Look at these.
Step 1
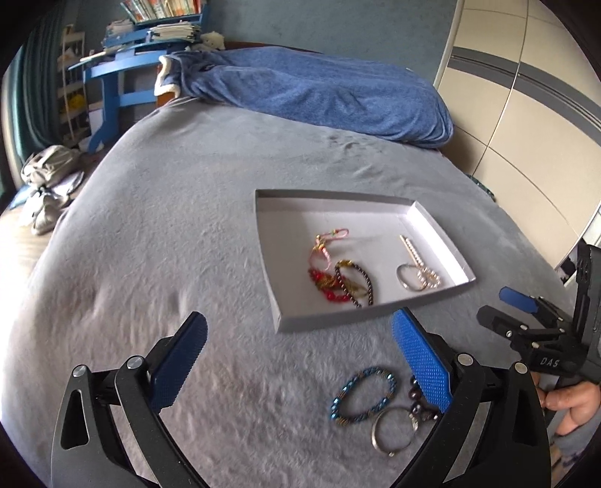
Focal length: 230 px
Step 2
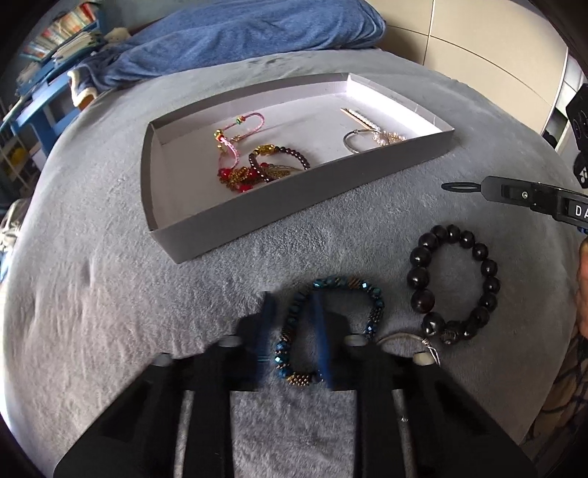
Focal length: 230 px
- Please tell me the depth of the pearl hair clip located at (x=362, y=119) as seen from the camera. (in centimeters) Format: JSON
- {"value_cm": 23.0}
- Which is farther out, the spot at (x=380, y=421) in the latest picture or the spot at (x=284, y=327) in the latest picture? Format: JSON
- {"value": "spot at (x=284, y=327) in the latest picture"}
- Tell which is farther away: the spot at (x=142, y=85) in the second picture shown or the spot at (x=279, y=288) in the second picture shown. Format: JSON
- {"value": "spot at (x=142, y=85) in the second picture shown"}
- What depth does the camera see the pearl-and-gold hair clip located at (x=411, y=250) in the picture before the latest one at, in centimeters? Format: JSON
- {"value_cm": 32.9}
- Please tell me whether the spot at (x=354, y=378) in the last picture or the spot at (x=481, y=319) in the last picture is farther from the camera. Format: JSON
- {"value": "spot at (x=481, y=319) in the last picture"}
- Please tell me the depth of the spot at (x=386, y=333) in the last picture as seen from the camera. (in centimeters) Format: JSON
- {"value_cm": 10.8}
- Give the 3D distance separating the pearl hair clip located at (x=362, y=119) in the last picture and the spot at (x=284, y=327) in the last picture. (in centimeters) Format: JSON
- {"value_cm": 23.8}
